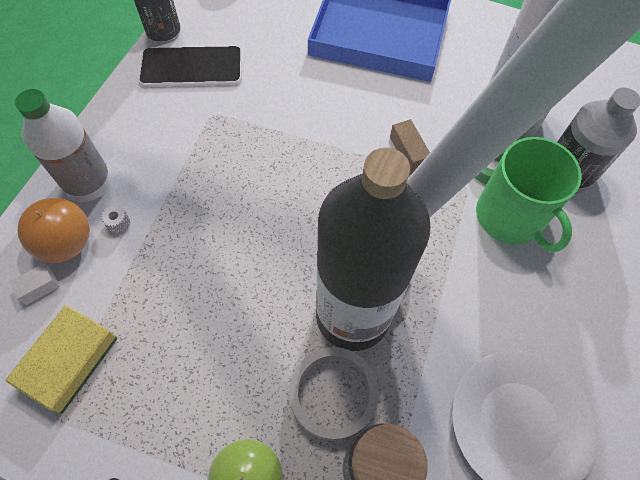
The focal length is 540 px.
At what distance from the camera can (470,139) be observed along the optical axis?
0.374 metres

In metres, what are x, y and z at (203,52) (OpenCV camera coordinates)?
(-0.171, -0.276, 0.788)

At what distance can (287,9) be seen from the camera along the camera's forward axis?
84.0 cm

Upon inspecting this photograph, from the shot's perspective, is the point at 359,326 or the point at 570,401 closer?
the point at 359,326

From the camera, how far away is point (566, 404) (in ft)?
1.890

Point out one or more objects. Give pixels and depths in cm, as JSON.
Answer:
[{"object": "sponge", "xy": [62, 359], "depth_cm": 56.9}, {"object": "mug", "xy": [535, 179], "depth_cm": 67.3}]

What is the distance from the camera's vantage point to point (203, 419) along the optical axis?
0.574 m

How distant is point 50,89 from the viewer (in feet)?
5.400

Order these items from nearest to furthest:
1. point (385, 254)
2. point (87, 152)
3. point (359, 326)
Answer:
point (385, 254) → point (359, 326) → point (87, 152)

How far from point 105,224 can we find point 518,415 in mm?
523

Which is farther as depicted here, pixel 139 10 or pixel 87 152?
pixel 139 10

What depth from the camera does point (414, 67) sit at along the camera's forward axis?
0.764m

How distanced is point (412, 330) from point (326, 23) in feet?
1.617

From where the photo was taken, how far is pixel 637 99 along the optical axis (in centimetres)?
58.4

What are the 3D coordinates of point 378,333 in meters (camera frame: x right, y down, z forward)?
(0.062, 0.098, 0.563)

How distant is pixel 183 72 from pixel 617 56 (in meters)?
0.647

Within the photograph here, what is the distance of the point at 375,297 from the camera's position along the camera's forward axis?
44.4 cm

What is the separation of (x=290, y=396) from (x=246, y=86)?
0.445 meters
